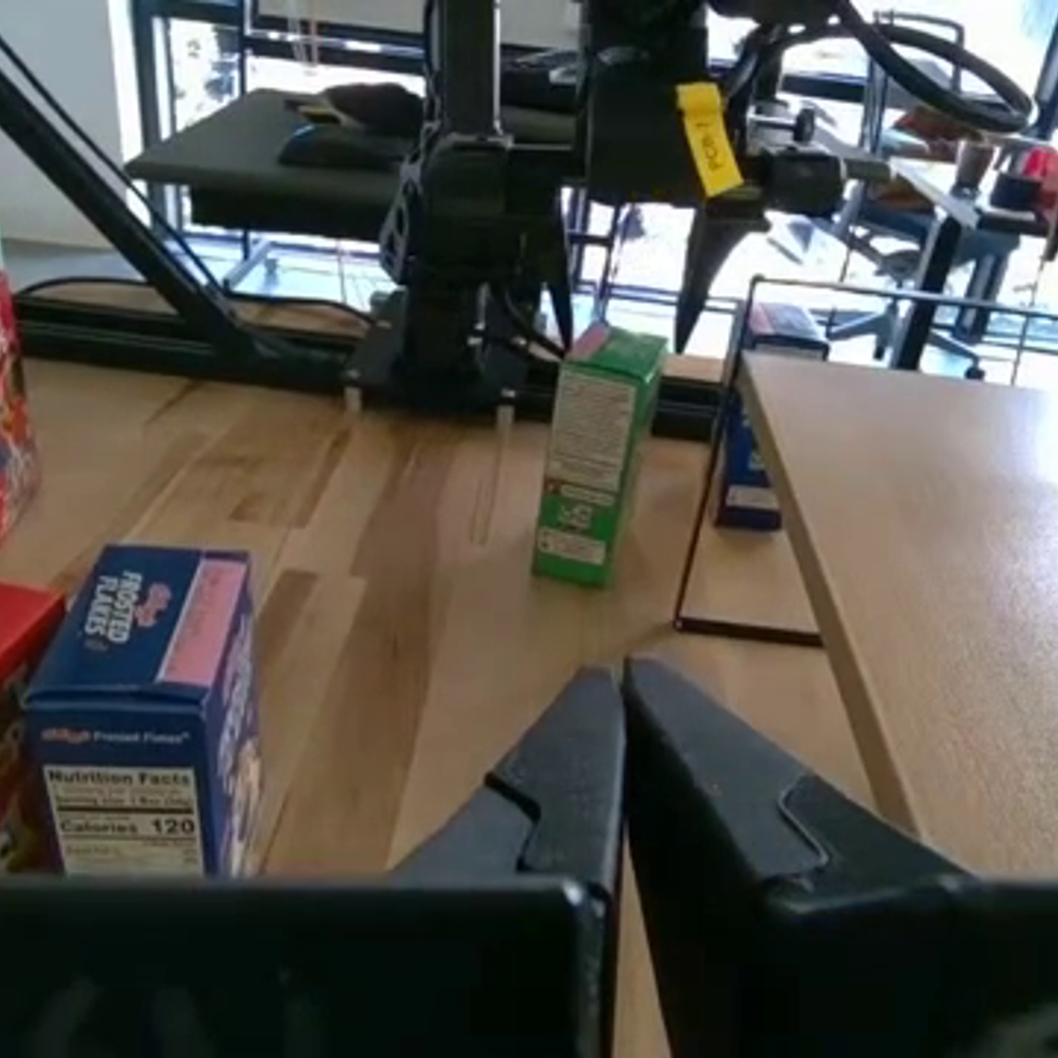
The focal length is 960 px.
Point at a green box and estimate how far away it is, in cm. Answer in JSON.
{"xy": [606, 380], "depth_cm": 45.4}
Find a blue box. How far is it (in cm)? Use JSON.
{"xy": [142, 692], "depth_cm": 22.9}
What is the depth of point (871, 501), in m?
0.301
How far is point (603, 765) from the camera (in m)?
0.076
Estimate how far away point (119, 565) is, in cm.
26.9
